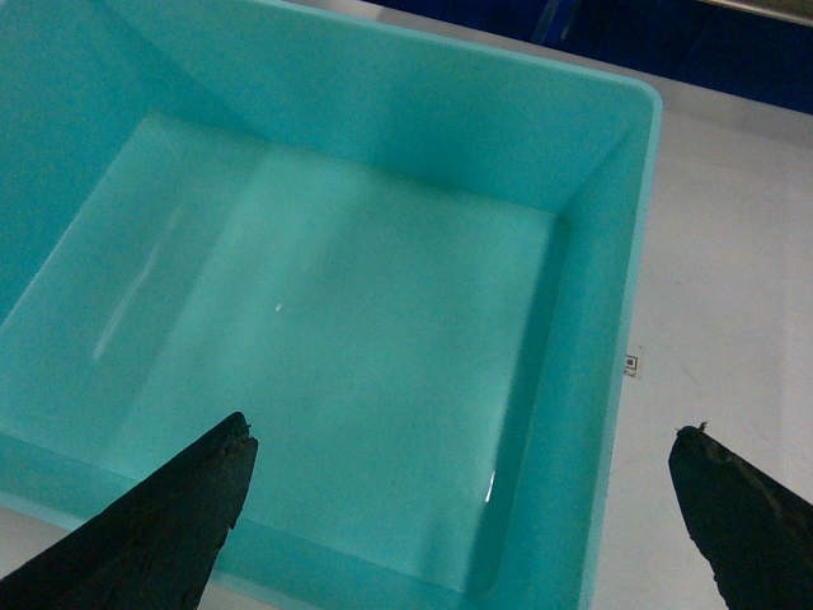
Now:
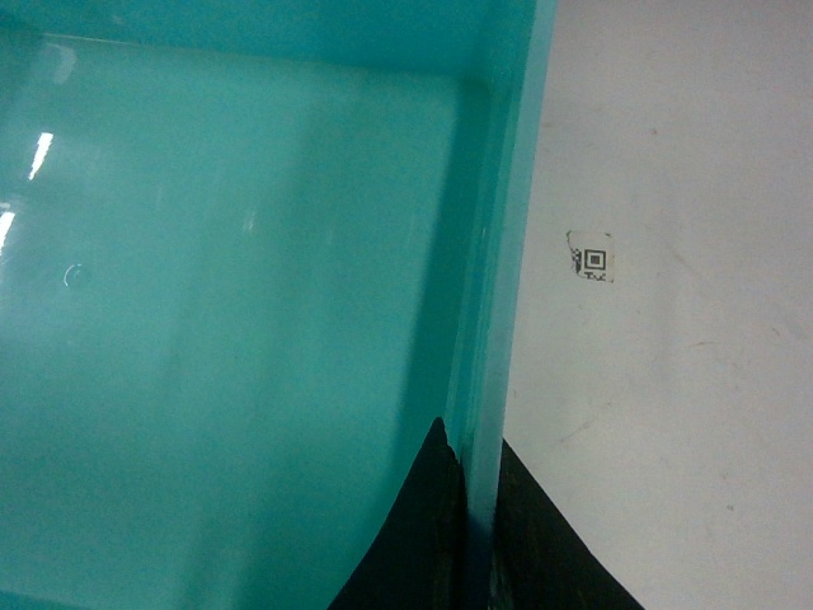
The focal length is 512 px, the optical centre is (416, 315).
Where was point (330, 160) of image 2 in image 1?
[457, 264]
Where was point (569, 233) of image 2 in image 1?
hidden
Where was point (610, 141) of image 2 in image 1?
[647, 283]
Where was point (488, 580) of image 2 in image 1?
on the gripper
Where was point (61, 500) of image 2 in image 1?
hidden
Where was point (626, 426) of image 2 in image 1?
[640, 477]
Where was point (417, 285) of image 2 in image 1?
[507, 359]
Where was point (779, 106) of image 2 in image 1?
[764, 278]
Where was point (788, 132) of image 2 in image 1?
[768, 297]
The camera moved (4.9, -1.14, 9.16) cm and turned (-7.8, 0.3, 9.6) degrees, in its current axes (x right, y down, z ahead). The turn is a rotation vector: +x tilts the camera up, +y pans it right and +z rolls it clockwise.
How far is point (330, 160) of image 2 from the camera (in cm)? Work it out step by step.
Match in image 1: (457, 264)
Lens distortion: small
Without the rotation = (457, 264) rotated by (7.8, -0.3, -9.6) degrees = (440, 186)
Parallax in x = 440 - 330 = 110 px
Pixels from centre = 440 - 416 = 24 px
Depth = (focal length * move right - pixels from centre * move ahead) / parallax = (512 * 4.9 - 24 * 9.16) / 110 = (2508.8 - 219.84) / 110 = 2288.96 / 110 = 20.8 cm
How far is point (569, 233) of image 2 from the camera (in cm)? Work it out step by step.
Match in image 1: hidden, so can't triangulate
Estimated depth ~ 20.1 cm
